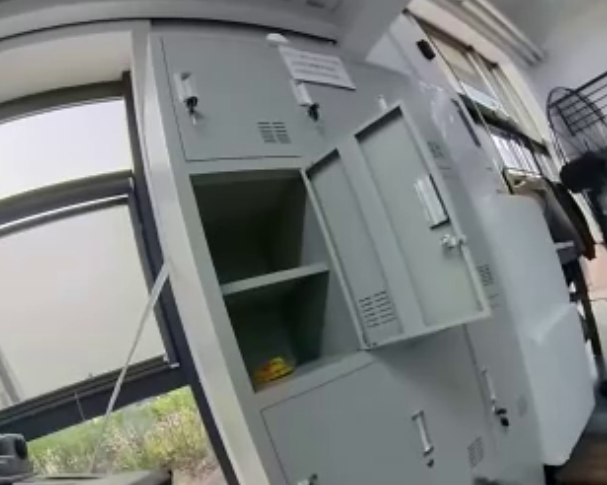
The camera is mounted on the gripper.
What's the z-distance of the spot at (276, 371) from the camera? Use centimetres.
60.5 cm.
Ranking the spot at (207, 168) and the spot at (365, 418) by distance from the camera, which comes out farther?
The spot at (207, 168).
Which one is deeper in the image, the spot at (172, 314) or the spot at (190, 188)?
The spot at (172, 314).
The spot at (322, 204) — depth? Use centimetres.
66.7 cm.
How far away does the spot at (351, 158) sit from the point where this was shot? Use centimetres.
61.0 cm.
